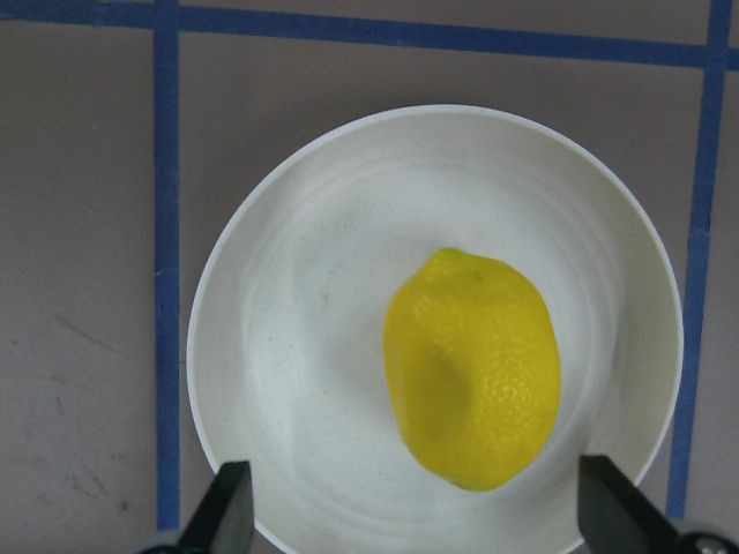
Check whether the distance from the camera to point column 203, row 517 exceeds 7 cm.
yep
Find the distance between point column 122, row 431 and the camera. Roughly is fine. Use a full sentence.
Along the camera's viewing axis, point column 122, row 431 is 23 cm out.
Estimate the camera's range to point column 365, row 248. Roughly is fine. Use a full sentence.
Along the camera's viewing axis, point column 365, row 248 is 23 cm out.
Give me the range from the camera to point column 97, row 171. Roughly is fine. Use a full sentence.
The camera is separated from point column 97, row 171 by 22 cm.
I'd like to know the distance between point column 609, row 412 and point column 96, row 277. Roughly is fine. Use a full sentence.
From point column 609, row 412 to point column 96, row 277 it is 23 cm.
the depth at point column 609, row 412? Roughly is fine. Use a full sentence.
Point column 609, row 412 has a depth from the camera of 24 cm.
How far away does point column 96, row 277 sit from the point where this was shot? Roughly is fine. Use a full sentence.
Judging by eye, point column 96, row 277 is 22 cm from the camera.
I'd like the distance from the camera to point column 80, row 402. Roughly is fine. Use a full sentence.
In this image, the depth of point column 80, row 402 is roughly 23 cm.
